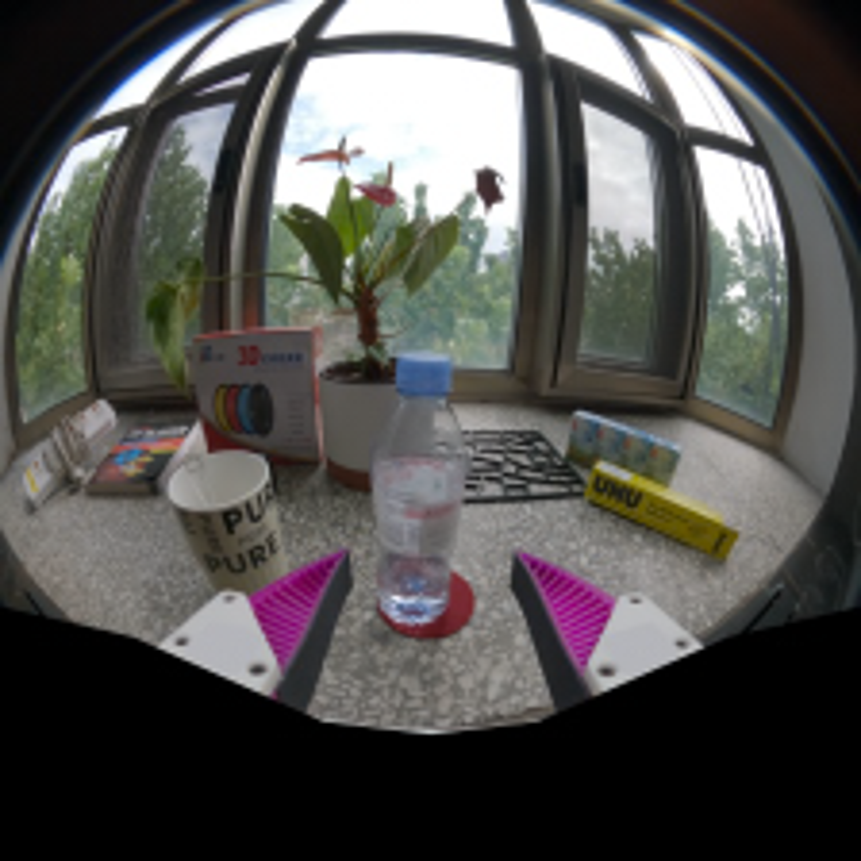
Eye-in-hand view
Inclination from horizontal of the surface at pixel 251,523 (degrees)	90
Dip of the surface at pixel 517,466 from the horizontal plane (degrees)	0
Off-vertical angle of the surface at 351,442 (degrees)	3
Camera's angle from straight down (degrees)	67
